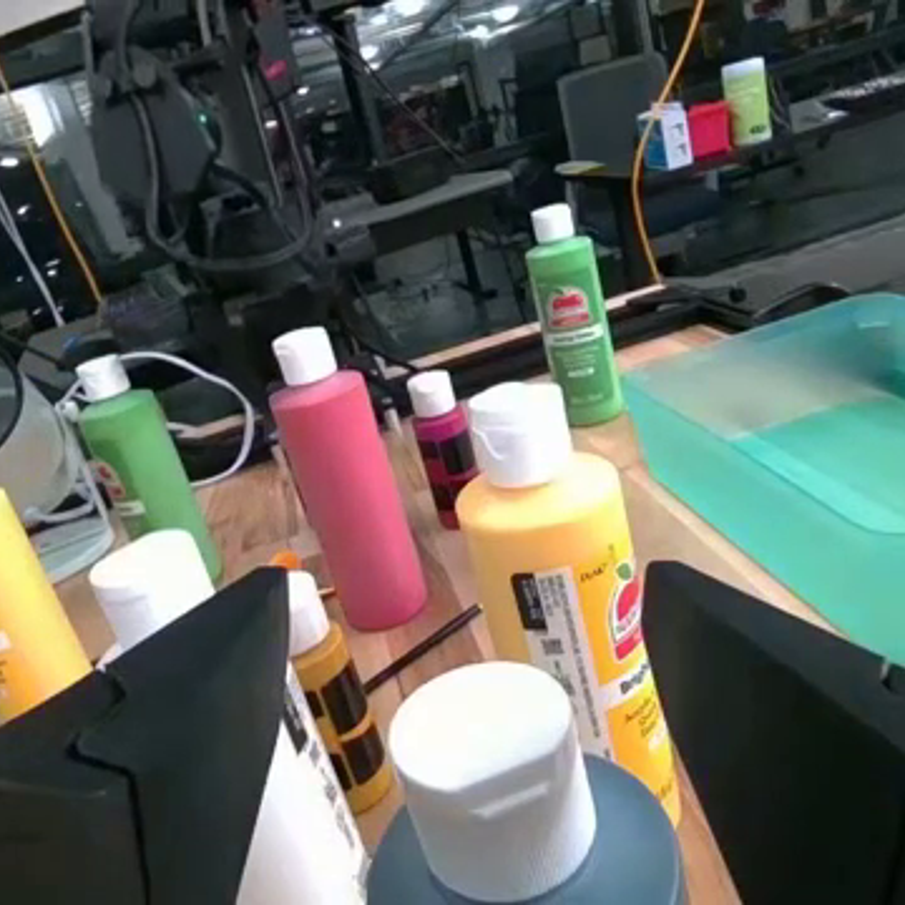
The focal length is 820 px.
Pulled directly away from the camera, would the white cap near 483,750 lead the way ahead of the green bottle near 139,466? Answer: no
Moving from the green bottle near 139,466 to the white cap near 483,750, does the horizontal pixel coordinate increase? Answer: yes
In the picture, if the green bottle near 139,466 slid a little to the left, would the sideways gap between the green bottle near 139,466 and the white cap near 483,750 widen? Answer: yes
